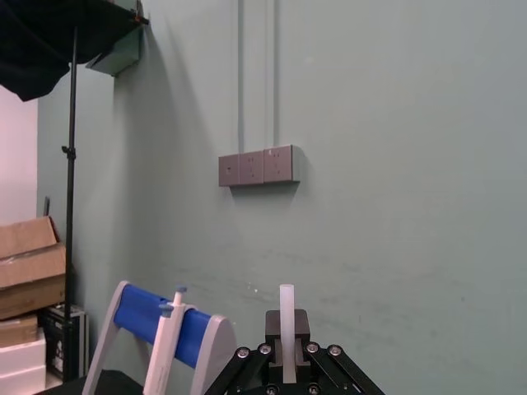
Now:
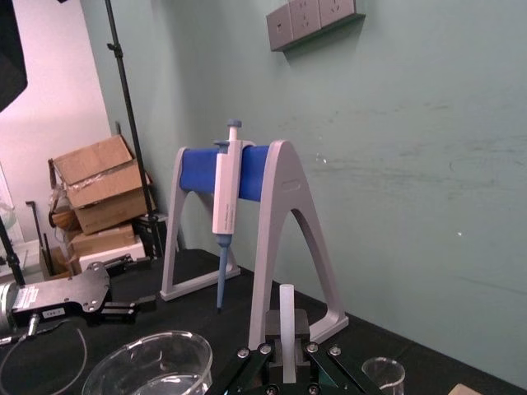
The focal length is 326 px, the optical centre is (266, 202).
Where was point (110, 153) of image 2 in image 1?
[32, 235]
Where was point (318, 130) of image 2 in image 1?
[252, 262]
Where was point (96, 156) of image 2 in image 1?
[14, 237]
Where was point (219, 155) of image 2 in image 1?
[162, 318]
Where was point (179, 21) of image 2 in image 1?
[137, 131]
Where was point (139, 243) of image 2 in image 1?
[41, 340]
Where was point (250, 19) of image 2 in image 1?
[204, 152]
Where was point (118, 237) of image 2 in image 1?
[15, 331]
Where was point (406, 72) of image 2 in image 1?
[328, 234]
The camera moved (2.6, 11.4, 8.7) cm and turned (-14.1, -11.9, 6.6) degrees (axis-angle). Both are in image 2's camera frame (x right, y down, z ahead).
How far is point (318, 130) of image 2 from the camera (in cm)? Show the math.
In image 1: (252, 262)
Lens distortion: small
Corrected for the turn = (252, 262) rotated by (14.1, 11.9, -6.6) degrees = (322, 179)
Disparity in y = 179 - 130 = 49 px
Pixels from centre = 179 - 202 = -23 px
Depth = (focal length · move down - pixels from centre · move ahead) / disparity = (326 · 11.4 - (-23) · 8.7) / 49 = (3716.4 - (-200.1)) / 49 = 3916.5 / 49 = 79.9 cm
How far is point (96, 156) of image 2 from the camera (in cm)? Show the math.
In image 1: (14, 237)
Lens distortion: small
Corrected for the turn = (14, 237) rotated by (14.1, 11.9, -6.6) degrees = (110, 179)
Disparity in y = 179 - 156 = 23 px
Pixels from centre = 179 - 202 = -23 px
Depth = (focal length · move down - pixels from centre · move ahead) / disparity = (326 · 11.4 - (-23) · 8.7) / 23 = (3716.4 - (-200.1)) / 23 = 3916.5 / 23 = 170.3 cm
